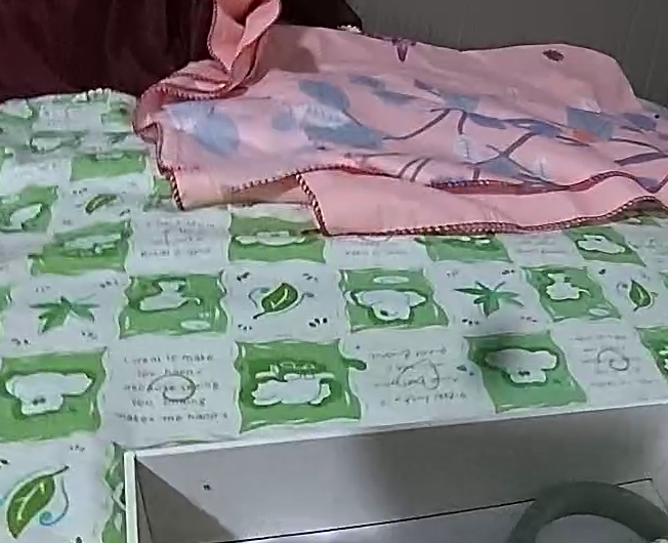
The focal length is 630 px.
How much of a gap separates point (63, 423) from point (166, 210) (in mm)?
146

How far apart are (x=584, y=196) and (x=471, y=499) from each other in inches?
10.19

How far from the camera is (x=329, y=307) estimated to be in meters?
0.267

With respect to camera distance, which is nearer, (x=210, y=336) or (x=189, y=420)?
(x=189, y=420)

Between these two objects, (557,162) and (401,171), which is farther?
(557,162)

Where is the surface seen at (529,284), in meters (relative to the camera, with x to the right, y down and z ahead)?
(0.096, 0.004, 0.304)

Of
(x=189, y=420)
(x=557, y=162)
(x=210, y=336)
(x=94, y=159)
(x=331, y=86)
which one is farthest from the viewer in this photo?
(x=331, y=86)

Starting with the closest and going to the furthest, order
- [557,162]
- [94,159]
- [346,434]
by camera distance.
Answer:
[346,434] < [94,159] < [557,162]

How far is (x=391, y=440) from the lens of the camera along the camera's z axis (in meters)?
0.159

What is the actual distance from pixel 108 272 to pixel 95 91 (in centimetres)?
23.8

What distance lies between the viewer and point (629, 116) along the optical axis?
23.95 inches

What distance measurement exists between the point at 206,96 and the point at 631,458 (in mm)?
352

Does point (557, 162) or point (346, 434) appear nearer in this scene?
point (346, 434)

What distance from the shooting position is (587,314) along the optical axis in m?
0.289

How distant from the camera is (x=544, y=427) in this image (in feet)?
0.559

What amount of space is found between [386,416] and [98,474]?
0.102 m

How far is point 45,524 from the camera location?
0.165 meters

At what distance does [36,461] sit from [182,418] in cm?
5.3

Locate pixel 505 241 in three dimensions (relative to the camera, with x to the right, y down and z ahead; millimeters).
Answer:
(92, -18, 334)

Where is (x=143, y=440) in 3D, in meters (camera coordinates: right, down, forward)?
(-0.064, 0.054, 0.198)

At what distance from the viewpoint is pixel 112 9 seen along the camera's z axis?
429mm

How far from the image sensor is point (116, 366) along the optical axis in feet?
0.739

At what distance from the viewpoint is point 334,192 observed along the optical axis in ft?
1.031
